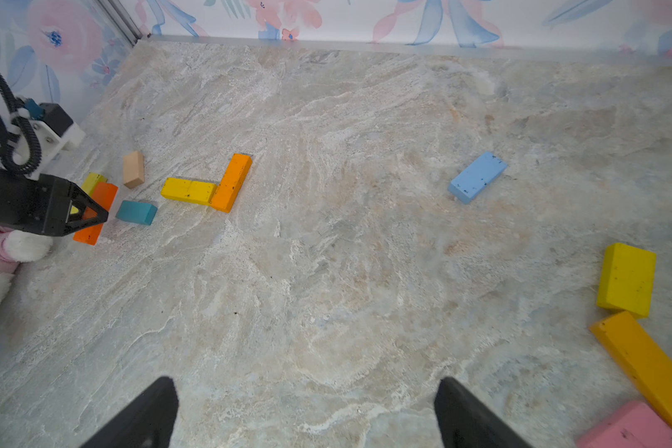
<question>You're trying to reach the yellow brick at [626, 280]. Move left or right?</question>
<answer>right</answer>
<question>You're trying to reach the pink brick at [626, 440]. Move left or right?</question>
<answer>right</answer>
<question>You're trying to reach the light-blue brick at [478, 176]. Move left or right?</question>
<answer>right</answer>
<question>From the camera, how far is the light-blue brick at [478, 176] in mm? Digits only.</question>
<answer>335</answer>
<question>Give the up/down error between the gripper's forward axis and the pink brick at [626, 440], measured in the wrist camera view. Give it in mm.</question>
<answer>153 down</answer>
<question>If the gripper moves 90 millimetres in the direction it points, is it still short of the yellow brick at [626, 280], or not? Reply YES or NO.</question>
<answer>YES</answer>
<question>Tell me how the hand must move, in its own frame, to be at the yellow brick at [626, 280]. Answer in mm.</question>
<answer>301 right / 68 down / 159 forward</answer>
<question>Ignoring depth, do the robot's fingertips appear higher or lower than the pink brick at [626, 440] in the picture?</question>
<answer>higher</answer>
